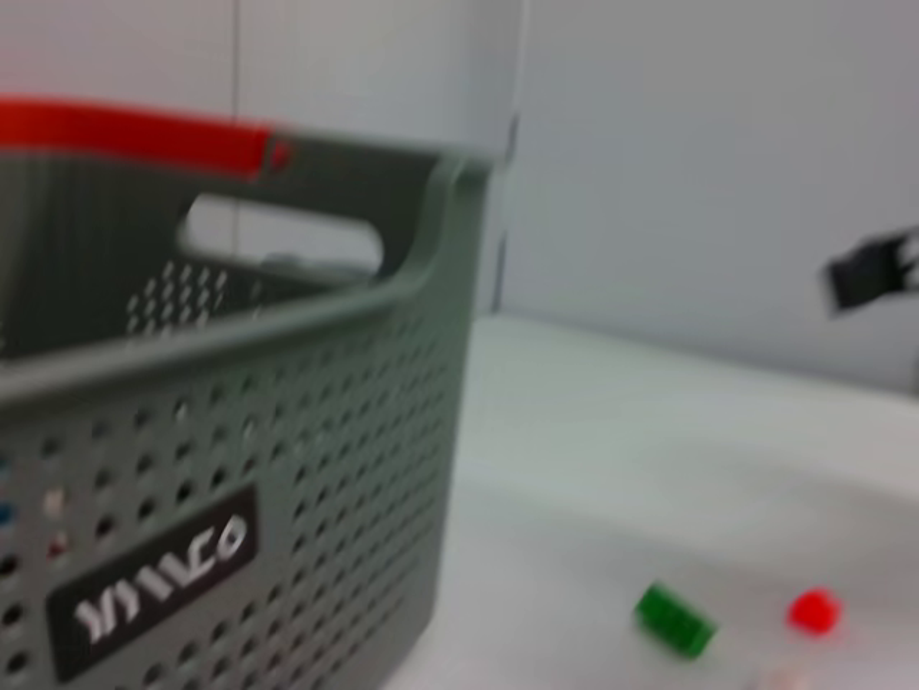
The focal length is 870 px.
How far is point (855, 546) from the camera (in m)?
0.471
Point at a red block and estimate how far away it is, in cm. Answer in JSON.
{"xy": [814, 611], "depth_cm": 38.5}
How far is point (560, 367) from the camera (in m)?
0.752
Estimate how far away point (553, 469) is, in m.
0.534
